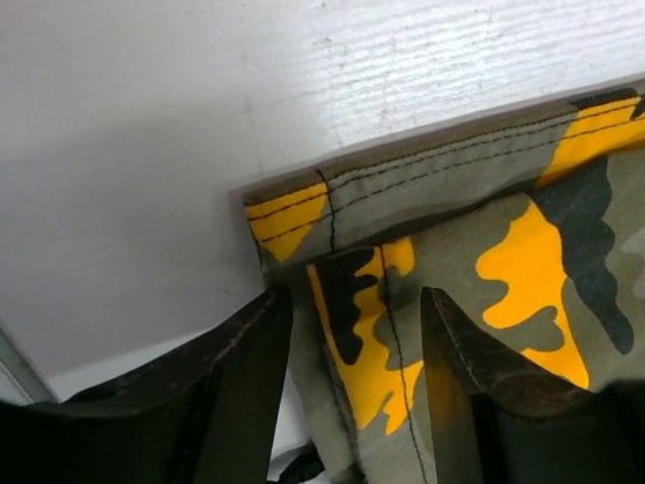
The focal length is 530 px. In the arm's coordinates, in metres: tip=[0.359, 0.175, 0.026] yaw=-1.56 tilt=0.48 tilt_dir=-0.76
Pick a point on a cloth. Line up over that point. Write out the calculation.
Cloth: pixel (621, 231)
Going straight down, the gripper lands at: (353, 300)
Gap right in the image ≈ 0.097 m
Gap up in the image ≈ 0.002 m
Image right, in the arm's axes = (cos(yaw), sin(yaw)) = (cos(-1.56), sin(-1.56)) = (0.011, -1.000)
Image up, in the arm's axes = (-sin(yaw), cos(yaw)) = (1.000, 0.011)
Move = gap right * image right + gap up * image up = 0.097 * (0.011, -1.000) + 0.002 * (1.000, 0.011) = (0.003, -0.097) m
Goal = tip + move = (0.359, 0.175) + (0.003, -0.097) = (0.362, 0.078) m
Length of the move = sqrt(0.003^2 + (-0.097)^2) = 0.097 m
Already lined up (within 0.02 m)? 0.097 >= 0.02, so no
